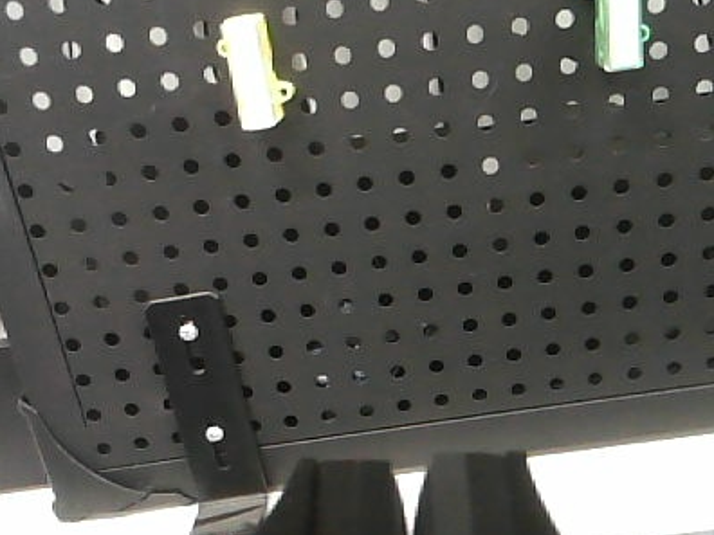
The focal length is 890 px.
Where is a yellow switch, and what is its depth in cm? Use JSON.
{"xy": [256, 71], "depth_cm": 30.8}
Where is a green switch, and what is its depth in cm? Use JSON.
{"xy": [619, 9], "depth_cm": 29.9}
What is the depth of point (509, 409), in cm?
37.1
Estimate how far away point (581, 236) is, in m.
0.348
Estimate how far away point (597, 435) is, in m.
0.374
